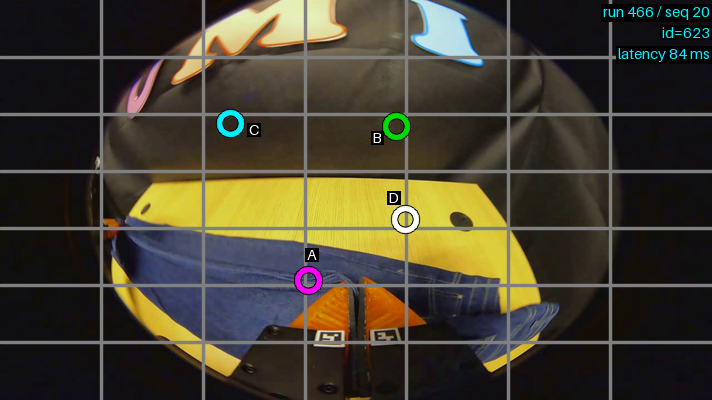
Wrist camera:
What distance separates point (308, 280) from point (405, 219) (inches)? I get 8.5 inches.
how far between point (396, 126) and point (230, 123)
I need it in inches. Best guess: 12.8 inches.
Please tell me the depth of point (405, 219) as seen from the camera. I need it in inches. It's about 13.0 inches away.
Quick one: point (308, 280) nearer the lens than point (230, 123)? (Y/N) Y
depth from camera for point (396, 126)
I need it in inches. Its depth is about 11.9 inches.
